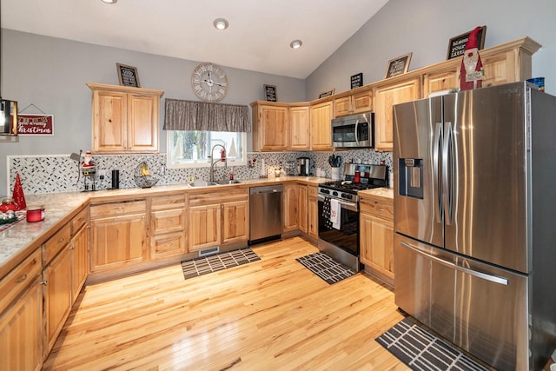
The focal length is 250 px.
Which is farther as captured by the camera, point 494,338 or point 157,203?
point 157,203

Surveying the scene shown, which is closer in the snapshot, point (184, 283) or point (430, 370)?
point (430, 370)

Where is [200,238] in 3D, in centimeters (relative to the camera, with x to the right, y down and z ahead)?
(-110, 75, 357)

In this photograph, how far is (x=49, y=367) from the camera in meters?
1.77

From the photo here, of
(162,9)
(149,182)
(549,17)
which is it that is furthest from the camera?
(149,182)

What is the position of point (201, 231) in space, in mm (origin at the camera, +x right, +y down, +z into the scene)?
(-1074, 651, 3578)

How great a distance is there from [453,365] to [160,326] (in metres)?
2.31

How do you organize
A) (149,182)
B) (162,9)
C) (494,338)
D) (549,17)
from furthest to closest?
(149,182) → (162,9) → (549,17) → (494,338)

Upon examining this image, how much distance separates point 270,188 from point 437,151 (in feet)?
8.38

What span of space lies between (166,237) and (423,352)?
2984 mm

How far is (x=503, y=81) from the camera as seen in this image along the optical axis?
2.11 metres

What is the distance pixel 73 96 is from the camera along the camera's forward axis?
324 centimetres

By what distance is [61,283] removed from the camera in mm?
1974

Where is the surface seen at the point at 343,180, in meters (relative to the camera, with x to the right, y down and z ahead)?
(1.06, -0.08, 4.10)

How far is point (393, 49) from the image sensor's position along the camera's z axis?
3.43 m

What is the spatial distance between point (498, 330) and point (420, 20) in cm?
330

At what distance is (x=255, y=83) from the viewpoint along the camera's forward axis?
14.9 ft

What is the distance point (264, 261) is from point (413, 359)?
203cm

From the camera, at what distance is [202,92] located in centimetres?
407

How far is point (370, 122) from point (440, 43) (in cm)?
110

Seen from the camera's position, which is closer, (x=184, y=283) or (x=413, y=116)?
(x=413, y=116)

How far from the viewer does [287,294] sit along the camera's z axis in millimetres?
2699

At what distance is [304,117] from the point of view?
14.7 ft
